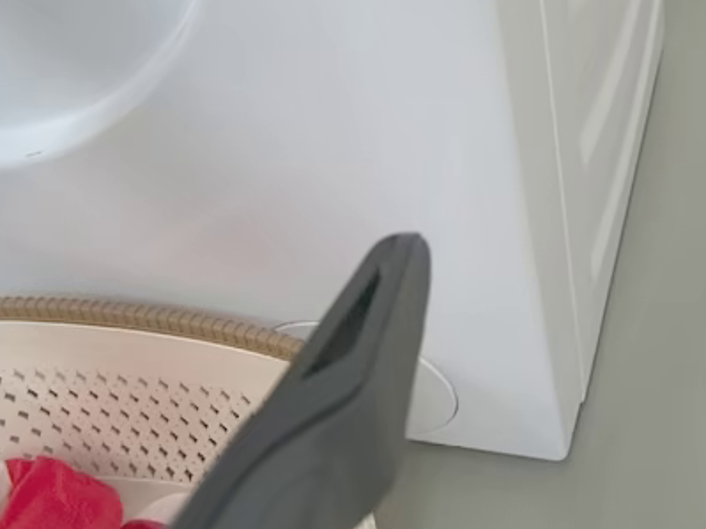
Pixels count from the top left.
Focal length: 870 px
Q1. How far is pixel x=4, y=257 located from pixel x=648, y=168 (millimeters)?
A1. roughly 401 mm

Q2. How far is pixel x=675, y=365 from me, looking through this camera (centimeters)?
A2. I'd estimate 50.1 cm.

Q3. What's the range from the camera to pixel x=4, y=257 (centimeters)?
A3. Roughly 49.0 cm.

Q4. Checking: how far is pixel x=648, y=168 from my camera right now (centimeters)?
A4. Somewhere near 60.8 cm.

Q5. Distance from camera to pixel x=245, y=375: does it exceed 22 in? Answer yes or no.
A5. no

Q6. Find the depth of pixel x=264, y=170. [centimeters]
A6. Maybe 36.0 cm.

